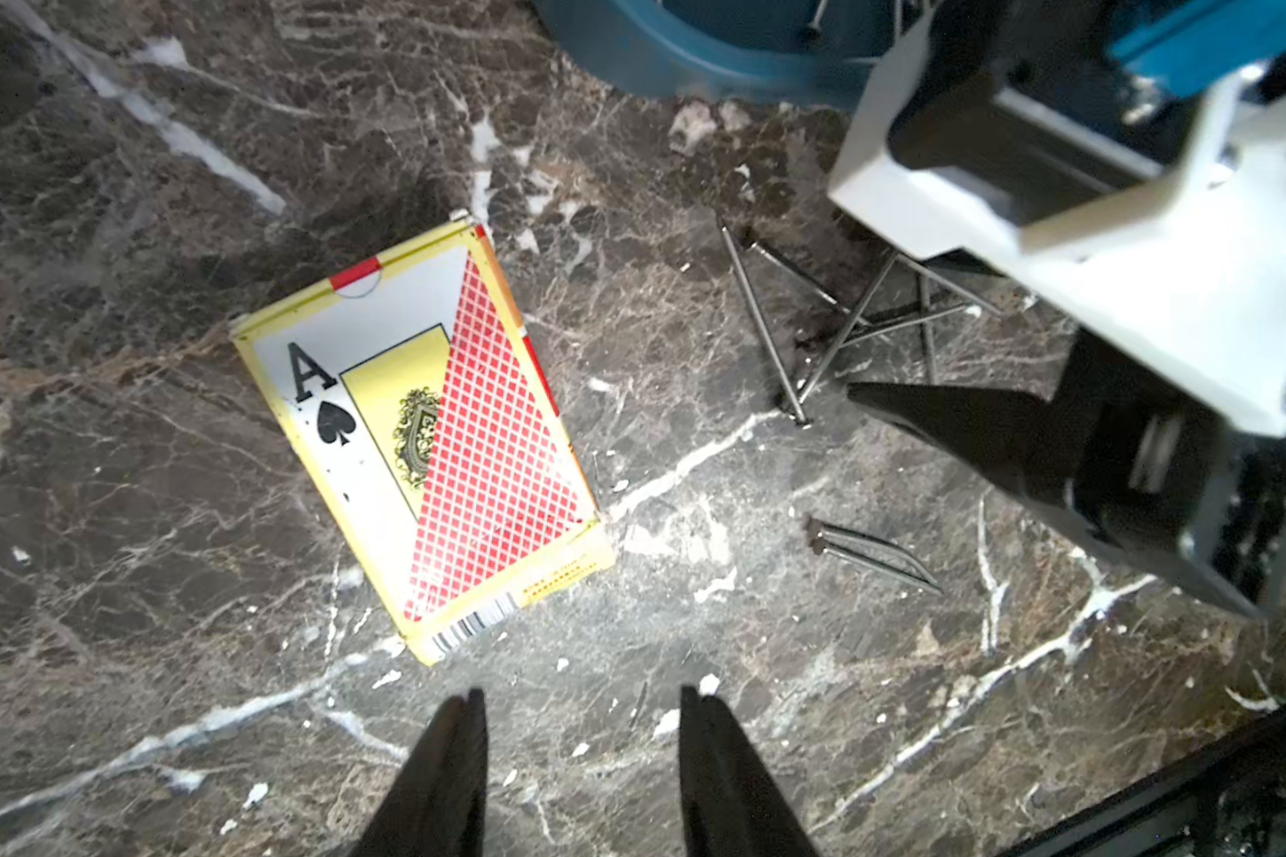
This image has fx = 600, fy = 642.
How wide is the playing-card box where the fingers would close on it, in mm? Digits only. 65
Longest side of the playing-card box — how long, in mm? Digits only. 102
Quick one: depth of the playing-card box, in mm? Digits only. 156
